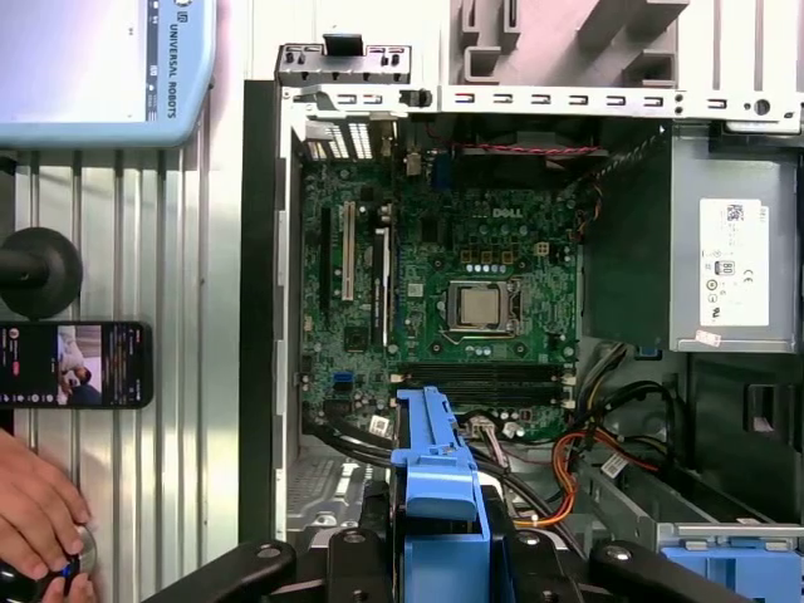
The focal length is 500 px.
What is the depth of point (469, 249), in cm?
44.2
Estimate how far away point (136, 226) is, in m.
0.46
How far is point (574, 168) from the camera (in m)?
0.33
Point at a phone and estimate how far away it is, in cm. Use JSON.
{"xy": [57, 364], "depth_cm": 44.8}
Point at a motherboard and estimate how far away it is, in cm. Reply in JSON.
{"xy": [442, 285], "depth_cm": 44.2}
